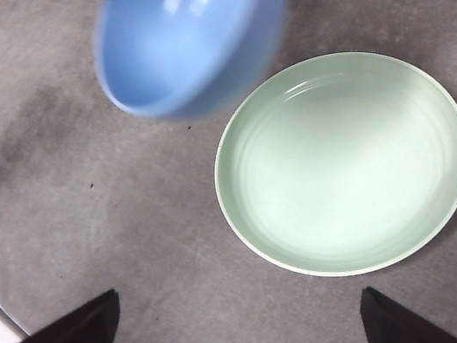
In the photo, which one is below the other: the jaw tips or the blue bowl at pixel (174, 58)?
the jaw tips
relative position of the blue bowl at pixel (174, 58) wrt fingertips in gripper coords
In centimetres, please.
left by 5.3 cm, up by 6.9 cm, forward by 23.1 cm
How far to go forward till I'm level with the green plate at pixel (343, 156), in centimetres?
22.4 cm
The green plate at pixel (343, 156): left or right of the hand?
right
